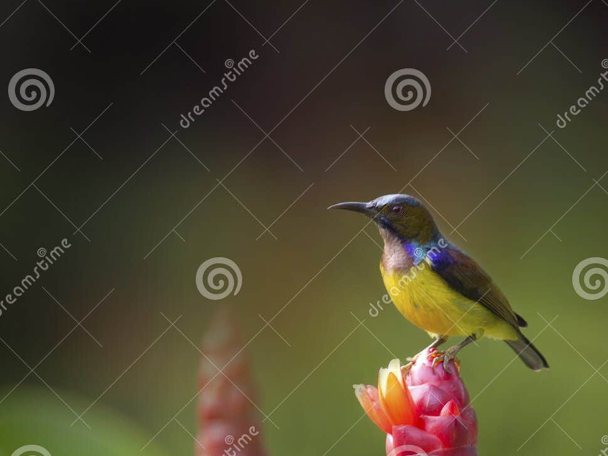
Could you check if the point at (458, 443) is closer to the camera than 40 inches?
yes
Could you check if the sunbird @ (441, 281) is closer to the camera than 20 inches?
no
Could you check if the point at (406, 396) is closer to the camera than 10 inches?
no
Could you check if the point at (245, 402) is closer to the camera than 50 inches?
yes
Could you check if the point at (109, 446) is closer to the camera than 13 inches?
no
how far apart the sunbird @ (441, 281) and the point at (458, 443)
24.5 centimeters
